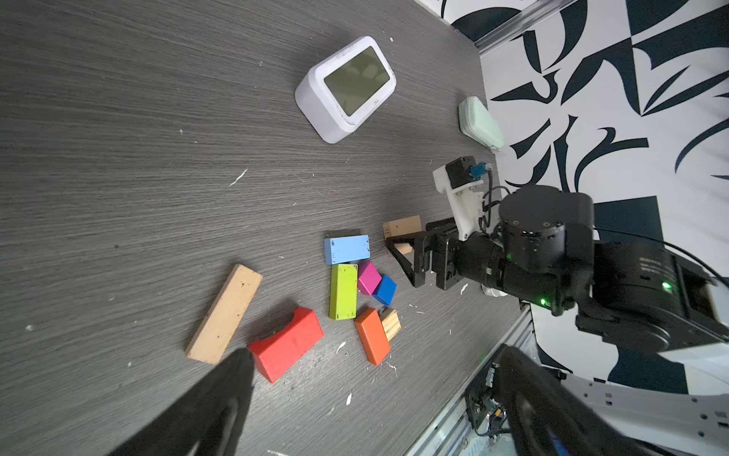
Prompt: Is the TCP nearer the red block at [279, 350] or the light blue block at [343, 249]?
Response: The red block.

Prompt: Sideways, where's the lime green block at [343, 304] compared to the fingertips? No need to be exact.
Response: Left by 3 cm.

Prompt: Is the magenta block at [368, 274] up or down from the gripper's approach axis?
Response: Down.

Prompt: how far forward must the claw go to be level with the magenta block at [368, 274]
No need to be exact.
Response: 20 cm.

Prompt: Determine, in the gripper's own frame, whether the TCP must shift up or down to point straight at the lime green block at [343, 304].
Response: Down.

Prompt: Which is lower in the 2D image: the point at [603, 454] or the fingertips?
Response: The point at [603, 454].

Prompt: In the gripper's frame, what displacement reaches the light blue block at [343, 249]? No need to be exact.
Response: Left by 3 cm, then down by 8 cm, then forward by 20 cm.

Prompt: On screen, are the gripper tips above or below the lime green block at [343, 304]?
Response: Below.

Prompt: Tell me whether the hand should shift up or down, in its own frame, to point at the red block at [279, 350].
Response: Down.

